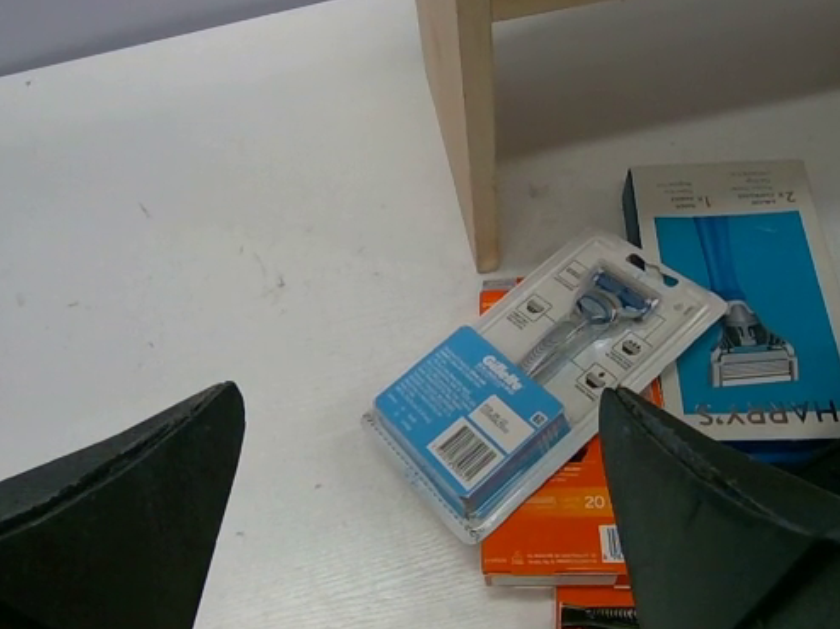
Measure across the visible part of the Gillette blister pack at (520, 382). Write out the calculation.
Real span: about 19.3 cm
Edge pixels: (412, 484), (649, 262)
Span in pixels = sqrt((649 - 412)^2 + (484 - 262)^2) = 325 px
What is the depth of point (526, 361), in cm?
36.5
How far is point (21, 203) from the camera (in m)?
0.519
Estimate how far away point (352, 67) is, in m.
0.553
